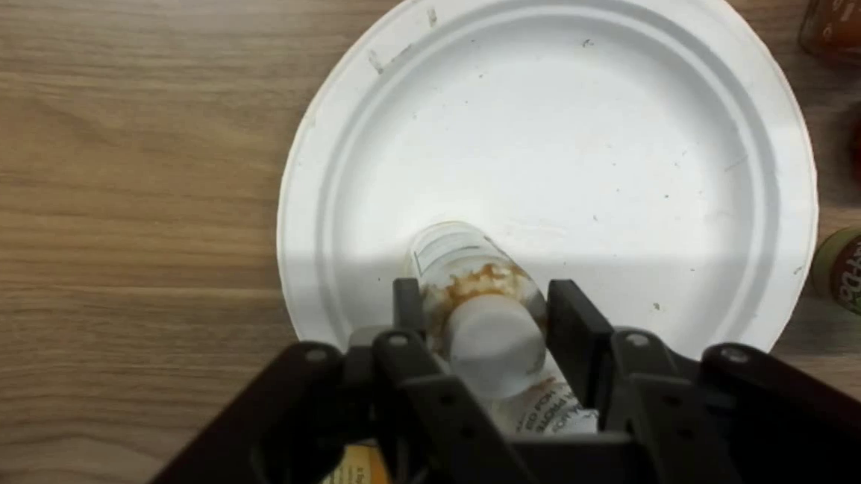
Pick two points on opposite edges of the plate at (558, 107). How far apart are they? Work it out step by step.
Actual size ≈ 20.4 cm
Opposite edges: (290, 149), (813, 166)
Size in pixels = √((813 - 290)² + (166 - 149)²) = 523 px
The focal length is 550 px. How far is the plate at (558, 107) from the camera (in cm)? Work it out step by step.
Distance from the camera = focal length × actual size / size in pixels = 550 × 20.4 / 523 = 21.5 cm
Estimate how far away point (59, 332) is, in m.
0.237
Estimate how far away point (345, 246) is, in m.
0.231
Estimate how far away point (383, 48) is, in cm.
20.0
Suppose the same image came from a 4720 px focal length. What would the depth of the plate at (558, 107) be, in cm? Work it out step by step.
Distance from the camera = focal length × actual size / size in pixels = 4720 × 20.4 / 523 = 184.1 cm
